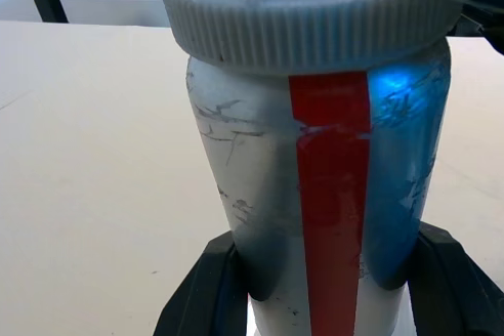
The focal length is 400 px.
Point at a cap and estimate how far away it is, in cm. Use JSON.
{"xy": [249, 24], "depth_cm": 5.5}
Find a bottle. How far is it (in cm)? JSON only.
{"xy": [320, 75], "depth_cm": 6.1}
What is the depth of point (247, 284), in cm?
10.9
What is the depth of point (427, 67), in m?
0.065
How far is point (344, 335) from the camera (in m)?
0.109
